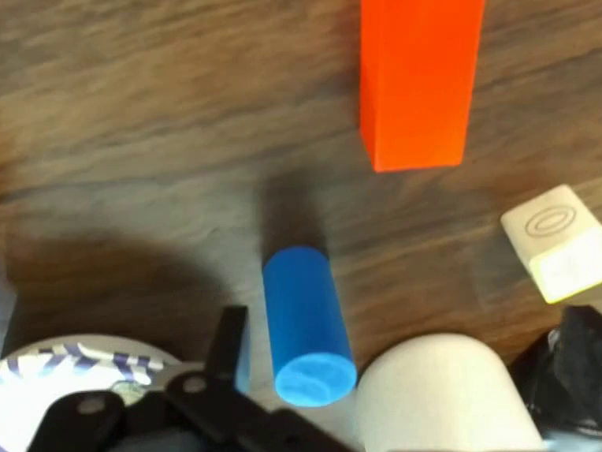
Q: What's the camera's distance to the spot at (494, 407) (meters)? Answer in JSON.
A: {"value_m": 0.246}
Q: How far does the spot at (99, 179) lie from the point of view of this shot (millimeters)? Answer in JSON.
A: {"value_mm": 210}
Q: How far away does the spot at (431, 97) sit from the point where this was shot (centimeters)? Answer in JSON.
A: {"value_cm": 17.2}
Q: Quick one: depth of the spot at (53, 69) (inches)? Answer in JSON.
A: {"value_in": 7.3}
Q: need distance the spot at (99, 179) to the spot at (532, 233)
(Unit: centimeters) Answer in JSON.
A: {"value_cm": 16.5}
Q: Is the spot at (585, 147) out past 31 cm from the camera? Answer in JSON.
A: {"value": false}
